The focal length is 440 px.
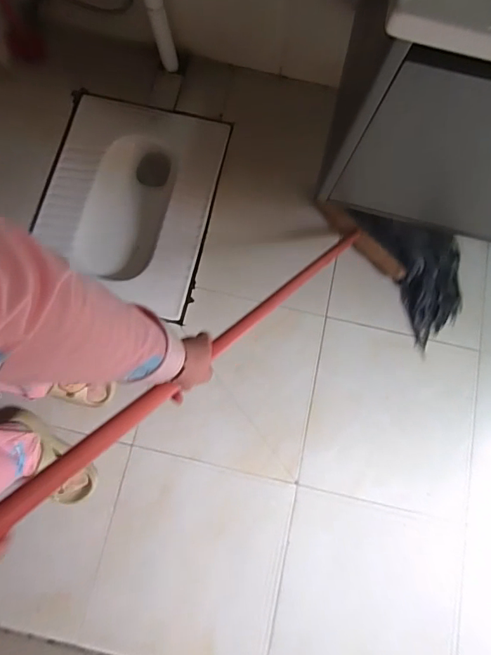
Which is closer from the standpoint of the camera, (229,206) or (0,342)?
(0,342)

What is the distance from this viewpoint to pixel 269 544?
111.8 cm

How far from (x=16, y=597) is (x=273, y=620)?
1.809 ft

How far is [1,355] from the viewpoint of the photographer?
32.2 cm

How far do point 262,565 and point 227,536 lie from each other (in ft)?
0.321

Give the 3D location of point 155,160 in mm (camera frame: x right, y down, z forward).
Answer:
(-276, -520, 1294)

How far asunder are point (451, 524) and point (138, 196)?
3.989ft

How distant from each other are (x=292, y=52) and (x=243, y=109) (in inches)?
8.05

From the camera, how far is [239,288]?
1.171 meters

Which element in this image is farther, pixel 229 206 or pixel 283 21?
pixel 229 206

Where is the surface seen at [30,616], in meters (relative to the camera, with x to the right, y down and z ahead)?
(-0.456, 0.595, 1.102)

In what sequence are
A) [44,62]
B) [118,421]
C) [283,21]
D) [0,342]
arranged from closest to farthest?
[0,342], [118,421], [283,21], [44,62]

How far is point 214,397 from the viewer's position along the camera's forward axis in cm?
114.8

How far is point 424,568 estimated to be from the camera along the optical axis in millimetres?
1110

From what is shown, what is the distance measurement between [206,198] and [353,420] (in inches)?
27.15

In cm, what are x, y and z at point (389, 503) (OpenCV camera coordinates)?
(33.8, 38.9, 111.9)

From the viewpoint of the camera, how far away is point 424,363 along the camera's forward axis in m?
1.138

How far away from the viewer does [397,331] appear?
3.793 ft

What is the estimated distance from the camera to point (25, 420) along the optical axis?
111.3 centimetres

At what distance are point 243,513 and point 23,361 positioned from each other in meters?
0.895

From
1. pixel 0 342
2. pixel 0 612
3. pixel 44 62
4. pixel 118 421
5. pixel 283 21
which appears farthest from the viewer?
pixel 44 62

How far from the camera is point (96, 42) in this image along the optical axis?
3.973 feet

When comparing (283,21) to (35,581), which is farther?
(35,581)
